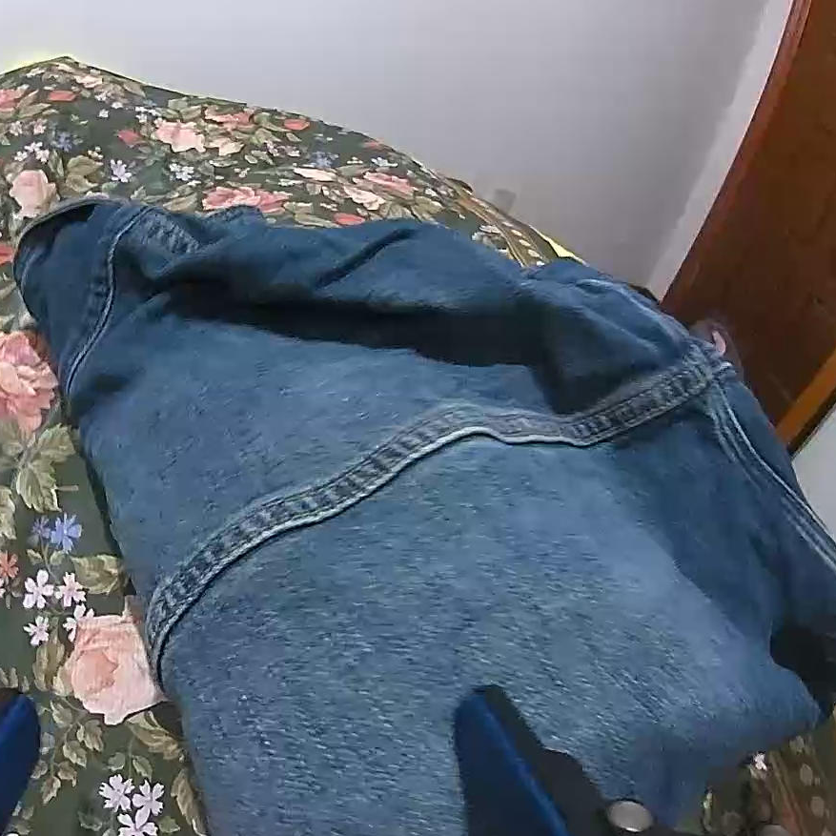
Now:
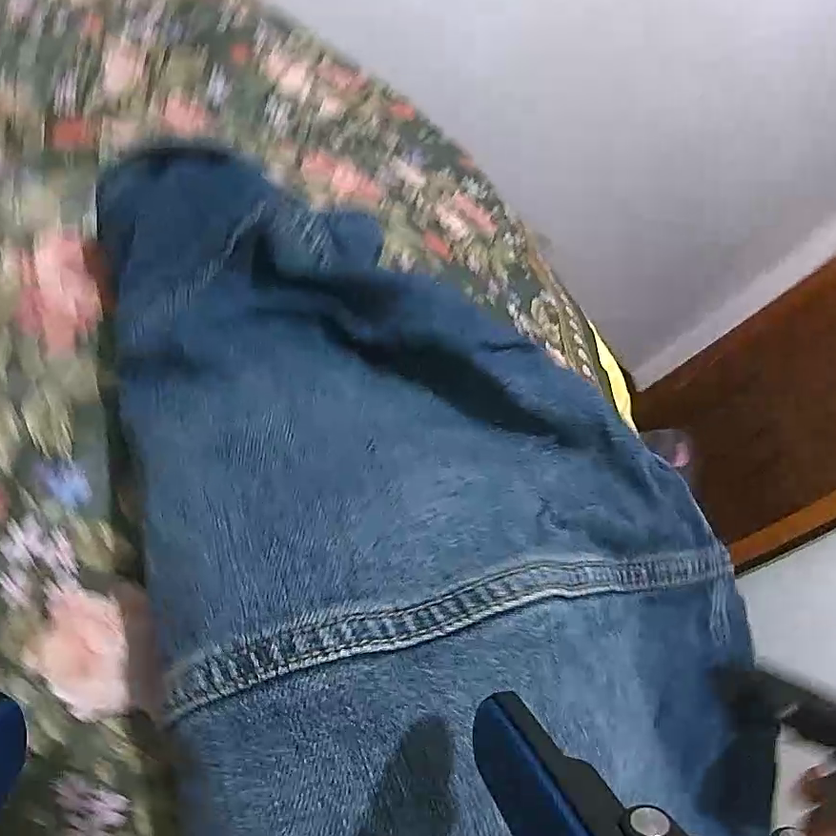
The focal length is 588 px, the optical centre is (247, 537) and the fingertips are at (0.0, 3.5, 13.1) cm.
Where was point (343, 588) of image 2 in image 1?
[262, 487]
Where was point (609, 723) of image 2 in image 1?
[598, 541]
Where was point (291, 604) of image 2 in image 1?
[220, 517]
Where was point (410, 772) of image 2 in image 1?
[365, 624]
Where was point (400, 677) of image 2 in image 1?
[329, 539]
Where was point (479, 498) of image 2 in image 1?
[382, 374]
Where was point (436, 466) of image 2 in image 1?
[331, 365]
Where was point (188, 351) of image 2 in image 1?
[108, 370]
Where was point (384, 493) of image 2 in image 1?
[281, 398]
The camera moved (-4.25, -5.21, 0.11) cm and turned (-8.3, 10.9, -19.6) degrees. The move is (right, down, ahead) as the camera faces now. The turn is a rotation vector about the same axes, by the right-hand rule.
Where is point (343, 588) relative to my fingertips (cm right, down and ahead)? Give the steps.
Same point in image 1: (262, 487)
Lens distortion: small
Without the rotation = (262, 487) rotated by (8.3, -10.9, 19.6) degrees = (182, 389)
Parallax in y = 389 - 588 = -199 px
Pixels from centre = 389 - 537 = -148 px
Depth = (focal length × move down - pixels from centre × move ahead) / parallax = (588 × (-5.21) - (-148) × 0.11) / (-199) = (-3063.48 - (-16.28)) / (-199) = -3047.2 / (-199) = 15.3 cm
Right of the camera = (x - centre x) × depth / focal length = (343 - 247) × 15.3 / 588 = 2.5 cm
Down from the camera = (y - centre y) × depth / focal length = (588 - 537) × 15.3 / 588 = 1.3 cm
From the fingertips = (right, down, depth) - fingertips = (2.5, 1.3, 15.3) - (0.0, 3.5, 13.1) = (2.5, -2.2, 2.2) cm
Between the fingers? no
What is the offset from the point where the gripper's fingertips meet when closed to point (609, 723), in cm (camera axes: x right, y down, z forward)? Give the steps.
Same point in image 1: (598, 541)
Lens distortion: too large to triangulate
Depth ≈ 14.9 cm
Right of the camera ≈ 11.1 cm
Down from the camera ≈ 5.7 cm
From the fingertips = (right, down, depth) - fingertips = (11.1, 5.7, 14.9) - (0.0, 3.5, 13.1) = (11.1, 2.2, 1.8) cm
Between the fingers? no
